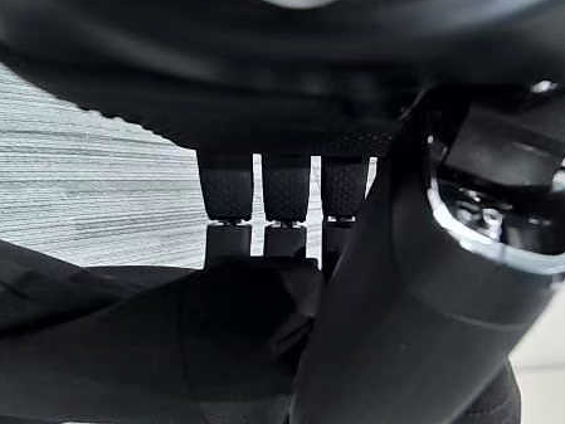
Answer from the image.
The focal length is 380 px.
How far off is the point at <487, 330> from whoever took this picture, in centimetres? 5.5
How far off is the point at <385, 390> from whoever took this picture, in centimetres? 6.8
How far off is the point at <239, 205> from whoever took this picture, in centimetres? 14.6
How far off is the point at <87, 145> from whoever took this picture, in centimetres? 66.8
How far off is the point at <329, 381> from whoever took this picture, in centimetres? 7.7
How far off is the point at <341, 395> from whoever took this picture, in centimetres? 7.5
